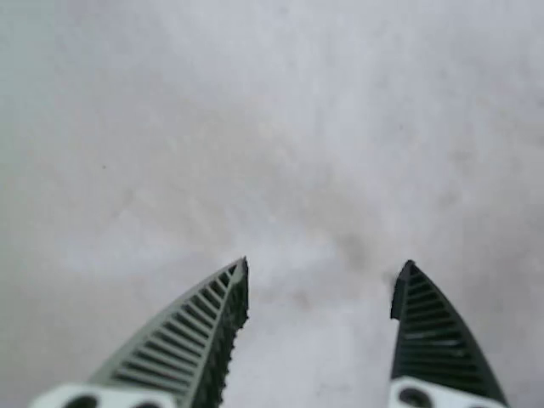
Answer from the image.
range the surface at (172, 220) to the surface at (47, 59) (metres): 0.062
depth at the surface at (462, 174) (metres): 0.122
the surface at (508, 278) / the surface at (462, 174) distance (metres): 0.040
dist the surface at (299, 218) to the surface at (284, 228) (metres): 0.006
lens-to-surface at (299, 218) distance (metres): 0.127
